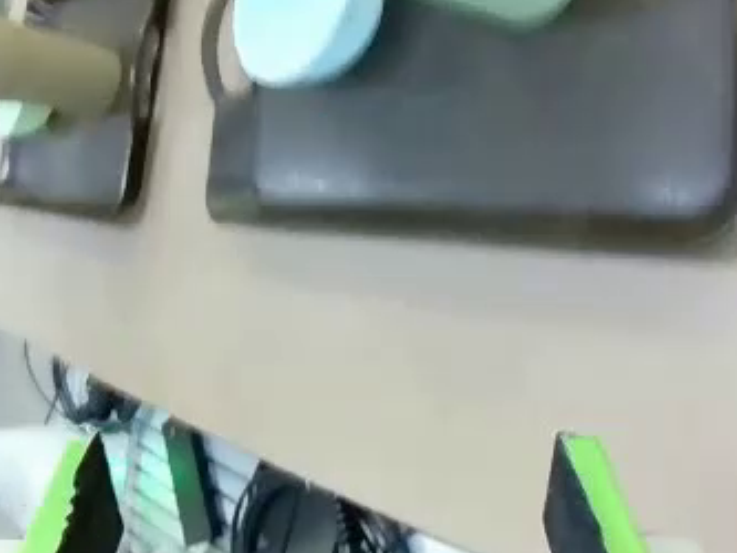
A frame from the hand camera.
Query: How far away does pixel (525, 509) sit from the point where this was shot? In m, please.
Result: 0.381 meters
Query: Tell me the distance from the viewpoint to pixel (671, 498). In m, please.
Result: 0.325 meters
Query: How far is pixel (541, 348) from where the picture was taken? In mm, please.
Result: 383 millimeters
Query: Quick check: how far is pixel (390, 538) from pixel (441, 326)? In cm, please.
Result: 27.9 centimeters
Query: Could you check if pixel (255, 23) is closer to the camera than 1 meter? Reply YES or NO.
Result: YES
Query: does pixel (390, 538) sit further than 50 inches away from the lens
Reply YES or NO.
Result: NO
